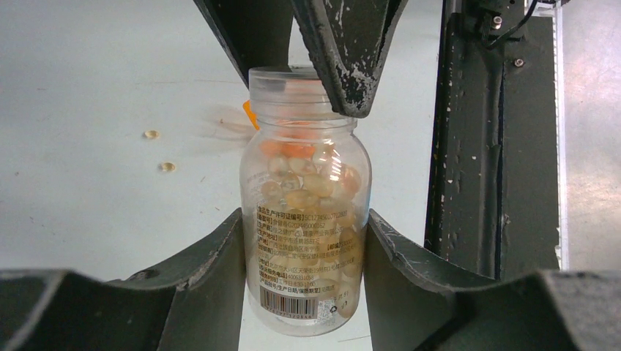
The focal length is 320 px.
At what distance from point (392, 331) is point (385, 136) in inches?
11.31

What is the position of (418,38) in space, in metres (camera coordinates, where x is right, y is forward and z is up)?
(0.129, 0.381, 0.168)

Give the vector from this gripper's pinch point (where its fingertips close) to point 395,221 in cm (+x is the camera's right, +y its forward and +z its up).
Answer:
(8.7, 18.0, -2.8)

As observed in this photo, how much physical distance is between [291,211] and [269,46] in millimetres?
62

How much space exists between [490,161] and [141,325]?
1.188 ft

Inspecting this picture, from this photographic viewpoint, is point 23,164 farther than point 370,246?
Yes

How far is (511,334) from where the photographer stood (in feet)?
0.130

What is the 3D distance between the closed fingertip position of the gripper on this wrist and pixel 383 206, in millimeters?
199

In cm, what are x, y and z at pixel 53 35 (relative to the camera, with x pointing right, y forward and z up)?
(-32.8, 39.5, 17.8)

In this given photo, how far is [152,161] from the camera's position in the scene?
0.350 meters

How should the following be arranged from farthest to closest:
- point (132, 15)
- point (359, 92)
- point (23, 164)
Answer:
point (132, 15) → point (23, 164) → point (359, 92)

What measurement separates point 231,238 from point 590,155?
40.4 cm

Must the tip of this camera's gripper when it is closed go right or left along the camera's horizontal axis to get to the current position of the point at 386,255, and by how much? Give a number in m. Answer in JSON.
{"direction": "right", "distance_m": 0.023}

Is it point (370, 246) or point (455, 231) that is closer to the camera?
point (370, 246)

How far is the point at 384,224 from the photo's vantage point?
11.9 cm

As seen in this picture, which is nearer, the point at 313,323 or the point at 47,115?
the point at 313,323

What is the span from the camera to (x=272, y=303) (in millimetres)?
115

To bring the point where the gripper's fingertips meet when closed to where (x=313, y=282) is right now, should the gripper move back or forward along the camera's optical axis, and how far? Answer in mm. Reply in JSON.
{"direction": "back", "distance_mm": 39}

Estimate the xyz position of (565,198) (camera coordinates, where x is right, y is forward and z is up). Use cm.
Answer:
(26.5, 32.6, -2.4)

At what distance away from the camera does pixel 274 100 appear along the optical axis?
97mm

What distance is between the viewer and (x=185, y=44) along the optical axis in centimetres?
38.5

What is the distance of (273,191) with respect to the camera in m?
0.104

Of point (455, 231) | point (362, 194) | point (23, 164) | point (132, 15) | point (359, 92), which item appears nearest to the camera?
point (359, 92)

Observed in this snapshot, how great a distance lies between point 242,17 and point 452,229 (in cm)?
29.4

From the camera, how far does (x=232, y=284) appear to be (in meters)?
0.097

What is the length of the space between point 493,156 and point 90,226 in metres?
0.440

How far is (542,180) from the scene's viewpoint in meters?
0.329
